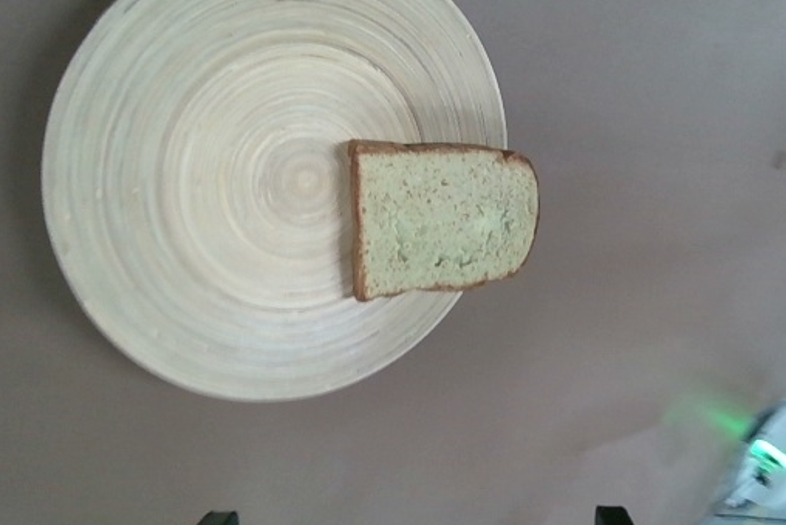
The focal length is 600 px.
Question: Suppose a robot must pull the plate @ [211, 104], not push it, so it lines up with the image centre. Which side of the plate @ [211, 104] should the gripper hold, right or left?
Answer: Right.

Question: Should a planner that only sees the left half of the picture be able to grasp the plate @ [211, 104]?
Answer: Yes.

